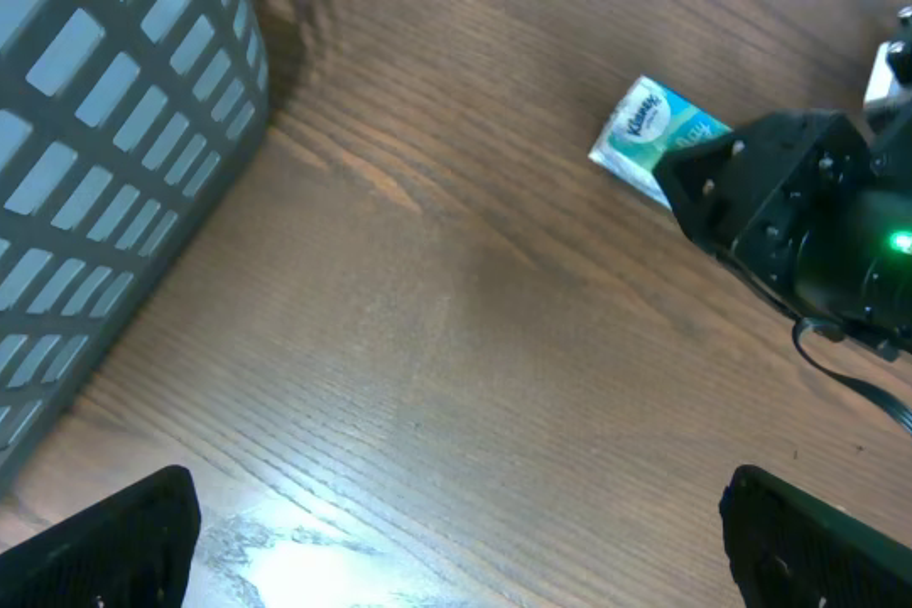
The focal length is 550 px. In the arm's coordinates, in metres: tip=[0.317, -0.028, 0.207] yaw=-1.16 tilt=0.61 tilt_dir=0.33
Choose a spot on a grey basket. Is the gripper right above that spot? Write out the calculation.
Grey basket: at (88, 102)
Where the gripper would land: (431, 424)
Gap right in the image: about -0.116 m
Gap up in the image: about 0.110 m
Image right, in the arm's axes = (cos(yaw), sin(yaw)) = (cos(-1.16), sin(-1.16)) = (0.399, -0.917)
Image up, in the arm's axes = (-sin(yaw), cos(yaw)) = (0.917, 0.399)
Move = gap right * image right + gap up * image up = -0.116 * (0.399, -0.917) + 0.110 * (0.917, 0.399) = (0.055, 0.150) m
Target = tip + move = (0.317, -0.028) + (0.055, 0.150) = (0.372, 0.122) m
Length of the move = sqrt(0.055^2 + 0.150^2) = 0.160 m
Lined up (within 0.02 m)? 0.160 >= 0.02, so no
